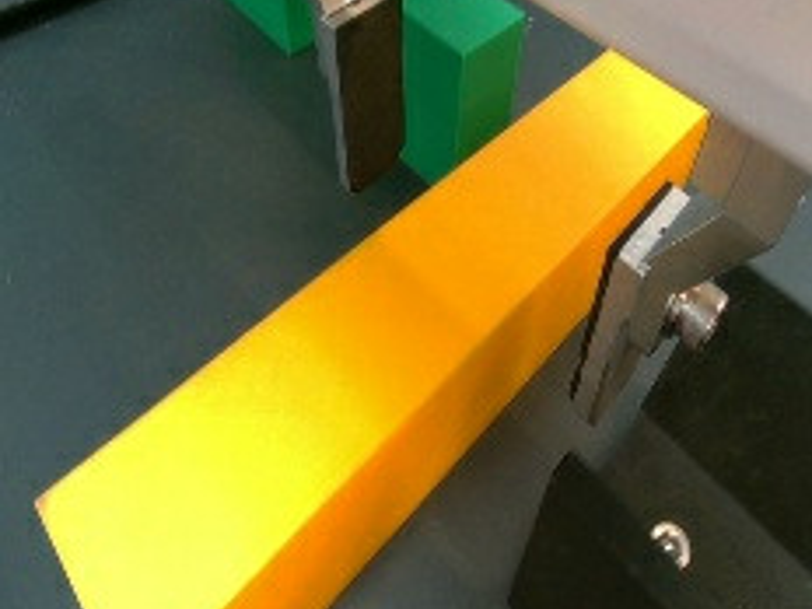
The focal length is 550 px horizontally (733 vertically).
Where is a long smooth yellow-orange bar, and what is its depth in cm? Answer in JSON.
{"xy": [197, 547], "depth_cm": 9.9}
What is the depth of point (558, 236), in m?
0.143
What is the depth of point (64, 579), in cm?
13.2
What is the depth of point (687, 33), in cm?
5.1
